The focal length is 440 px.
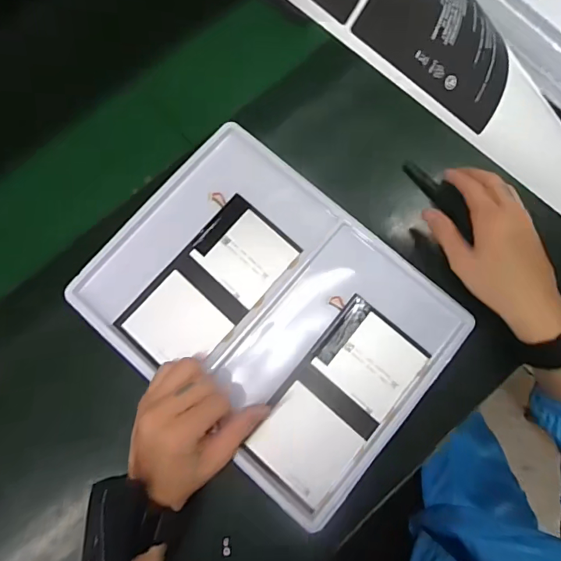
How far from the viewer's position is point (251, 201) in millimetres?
448

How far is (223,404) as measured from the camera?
0.396 metres

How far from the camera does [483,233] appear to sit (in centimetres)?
37.0

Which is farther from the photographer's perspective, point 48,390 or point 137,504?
point 48,390

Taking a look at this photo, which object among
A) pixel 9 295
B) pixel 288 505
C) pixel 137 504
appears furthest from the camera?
pixel 9 295

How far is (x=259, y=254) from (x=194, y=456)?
0.184 metres

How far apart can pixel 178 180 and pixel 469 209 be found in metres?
0.283

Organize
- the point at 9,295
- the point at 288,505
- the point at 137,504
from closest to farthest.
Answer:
the point at 137,504, the point at 288,505, the point at 9,295

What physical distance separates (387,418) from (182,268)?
0.241 meters

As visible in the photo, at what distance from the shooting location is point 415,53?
6.32 inches

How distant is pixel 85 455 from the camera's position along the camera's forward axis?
536 millimetres

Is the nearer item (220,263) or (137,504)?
(137,504)

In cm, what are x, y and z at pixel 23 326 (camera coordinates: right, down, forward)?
(-26.1, 4.5, 48.6)

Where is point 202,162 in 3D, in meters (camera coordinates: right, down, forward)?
(-0.079, -0.121, 0.448)

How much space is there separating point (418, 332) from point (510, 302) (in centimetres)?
9.0

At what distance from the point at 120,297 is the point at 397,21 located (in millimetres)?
377

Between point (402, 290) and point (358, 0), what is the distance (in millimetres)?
314

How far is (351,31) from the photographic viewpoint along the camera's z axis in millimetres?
151

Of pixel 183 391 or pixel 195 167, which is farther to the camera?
pixel 195 167

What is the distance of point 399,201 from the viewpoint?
452 mm

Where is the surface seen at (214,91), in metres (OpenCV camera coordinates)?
(-0.076, -0.220, 0.498)

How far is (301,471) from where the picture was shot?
0.416 meters

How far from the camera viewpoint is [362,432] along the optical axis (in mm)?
416
